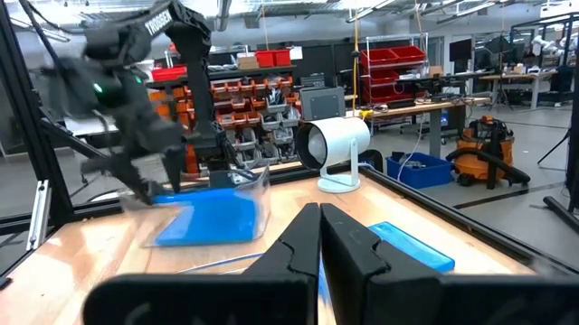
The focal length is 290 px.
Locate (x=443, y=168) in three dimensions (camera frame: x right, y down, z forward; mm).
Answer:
(1348, 48, 2588)

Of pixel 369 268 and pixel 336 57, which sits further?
pixel 336 57

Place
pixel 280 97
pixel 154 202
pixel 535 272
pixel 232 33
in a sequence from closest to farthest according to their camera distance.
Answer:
pixel 535 272 < pixel 154 202 < pixel 280 97 < pixel 232 33

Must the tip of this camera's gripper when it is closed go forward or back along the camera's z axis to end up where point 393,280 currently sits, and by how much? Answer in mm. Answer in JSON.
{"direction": "back", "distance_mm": 56}

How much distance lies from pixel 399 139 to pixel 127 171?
11.550 feet

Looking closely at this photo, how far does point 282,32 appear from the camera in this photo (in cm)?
462.6

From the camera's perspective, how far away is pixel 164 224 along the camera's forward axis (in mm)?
483

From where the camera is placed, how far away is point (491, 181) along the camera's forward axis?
2.436 m

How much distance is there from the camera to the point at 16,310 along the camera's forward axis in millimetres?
387

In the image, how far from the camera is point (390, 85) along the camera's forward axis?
138.86 inches

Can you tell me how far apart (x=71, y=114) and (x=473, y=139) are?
283.6 cm

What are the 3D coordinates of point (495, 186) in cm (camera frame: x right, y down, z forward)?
(174.4, 20.2, 248.9)

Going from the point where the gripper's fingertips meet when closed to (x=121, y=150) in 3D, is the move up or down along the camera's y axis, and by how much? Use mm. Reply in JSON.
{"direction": "up", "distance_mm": 37}

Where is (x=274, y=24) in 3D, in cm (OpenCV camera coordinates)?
(-26.9, -217.3, 458.9)

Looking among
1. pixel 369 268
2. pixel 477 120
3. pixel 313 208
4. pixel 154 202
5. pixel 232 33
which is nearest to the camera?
pixel 369 268

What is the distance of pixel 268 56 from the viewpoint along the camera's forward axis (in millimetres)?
2204

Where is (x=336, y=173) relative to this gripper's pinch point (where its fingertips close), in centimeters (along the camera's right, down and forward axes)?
(10.6, 1.0, 64.9)

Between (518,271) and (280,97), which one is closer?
(518,271)

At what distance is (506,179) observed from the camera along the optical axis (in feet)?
8.175

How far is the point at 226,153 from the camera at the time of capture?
0.706m

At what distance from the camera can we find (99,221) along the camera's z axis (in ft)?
2.126

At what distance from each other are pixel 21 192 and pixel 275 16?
4.005 m

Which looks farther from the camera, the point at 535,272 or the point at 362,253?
the point at 535,272

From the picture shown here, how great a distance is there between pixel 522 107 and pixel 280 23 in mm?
4498

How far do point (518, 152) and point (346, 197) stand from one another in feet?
11.726

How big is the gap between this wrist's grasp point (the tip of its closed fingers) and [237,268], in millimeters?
355

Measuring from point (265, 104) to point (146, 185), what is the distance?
1.844 meters
